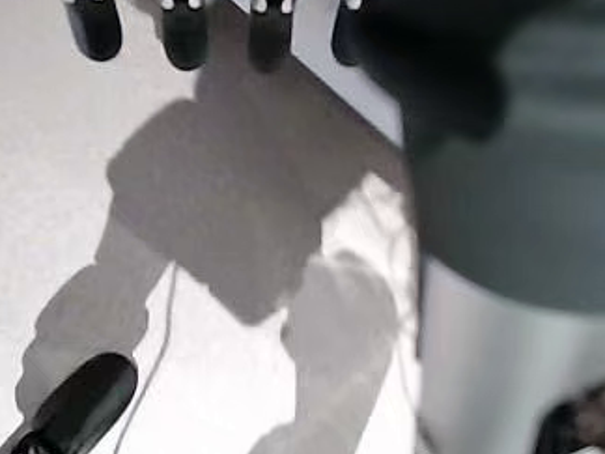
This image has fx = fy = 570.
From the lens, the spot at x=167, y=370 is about 54.6 cm away.
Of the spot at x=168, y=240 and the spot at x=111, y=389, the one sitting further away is the spot at x=168, y=240.
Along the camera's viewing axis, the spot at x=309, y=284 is 62.7 cm out.
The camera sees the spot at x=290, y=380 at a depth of 58.7 cm.
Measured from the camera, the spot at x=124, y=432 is 51.7 cm away.
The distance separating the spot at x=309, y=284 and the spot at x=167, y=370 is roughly 18.0 cm.
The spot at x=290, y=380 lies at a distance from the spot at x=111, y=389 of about 18.4 cm.
